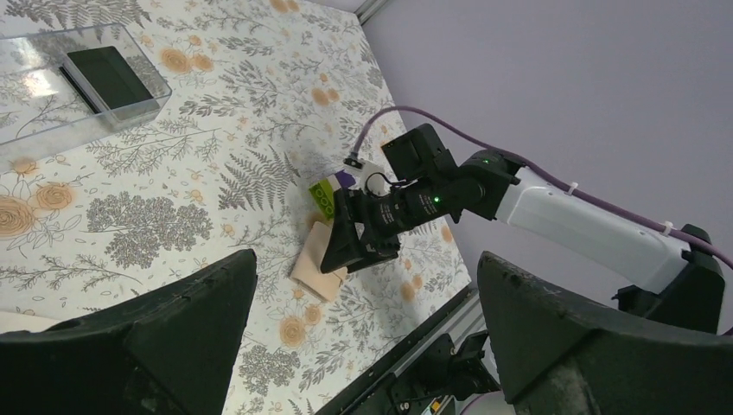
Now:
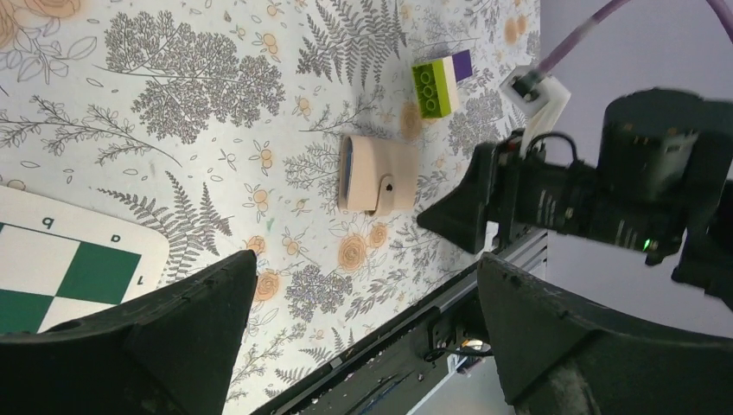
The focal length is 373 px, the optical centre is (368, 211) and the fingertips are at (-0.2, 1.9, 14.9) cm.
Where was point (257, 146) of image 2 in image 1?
[197, 262]
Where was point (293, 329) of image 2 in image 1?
[252, 404]
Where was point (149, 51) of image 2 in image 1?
[114, 216]
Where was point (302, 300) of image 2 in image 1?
[255, 377]
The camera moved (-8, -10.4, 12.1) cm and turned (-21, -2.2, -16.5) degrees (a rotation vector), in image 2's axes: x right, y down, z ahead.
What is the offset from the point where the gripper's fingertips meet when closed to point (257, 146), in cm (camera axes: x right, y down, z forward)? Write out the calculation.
Same point in image 1: (197, 262)
Lens distortion: small
Corrected for the turn = (197, 262) rotated by (21, 2.2, 16.5) degrees = (220, 75)
Disparity in y = 75 - 146 = -71 px
Pixels from centre = 75 - 211 = -136 px
Depth = (focal length × move down - pixels from centre × move ahead) / disparity = (373 × (-10.4) - (-136) × 12.1) / (-71) = (-3879.2 - (-1645.6)) / (-71) = -2233.6 / (-71) = 31.5 cm
Right of the camera = (x - centre x) × depth / focal length = (257 - 368) × 31.5 / 373 = -9.4 cm
Down from the camera = (y - centre y) × depth / focal length = (146 - 211) × 31.5 / 373 = -5.5 cm
Offset = (right, down, depth) - fingertips = (-9.4, -5.5, 31.5) - (-0.2, 1.9, 14.9) = (-9.2, -7.4, 16.6) cm
Would closing now pinch that exact spot? no
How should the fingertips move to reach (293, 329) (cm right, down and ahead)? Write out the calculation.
Same point in image 1: (252, 404)
Lens distortion: small
Corrected for the turn = (252, 404) rotated by (21, 2.2, 16.5) degrees = (251, 220)
Disparity in y = 220 - 329 = -109 px
Pixels from centre = 220 - 211 = 9 px
Depth = (focal length × move down - pixels from centre × move ahead) / disparity = (373 × (-10.4) - 9 × 12.1) / (-109) = (-3879.2 - 108.9) / (-109) = -3988.1 / (-109) = 36.6 cm
Right of the camera = (x - centre x) × depth / focal length = (293 - 368) × 36.6 / 373 = -7.4 cm
Down from the camera = (y - centre y) × depth / focal length = (329 - 211) × 36.6 / 373 = 11.6 cm
Offset = (right, down, depth) - fingertips = (-7.4, 11.6, 36.6) - (-0.2, 1.9, 14.9) = (-7.2, 9.7, 21.7) cm
Would closing now pinch that exact spot? no
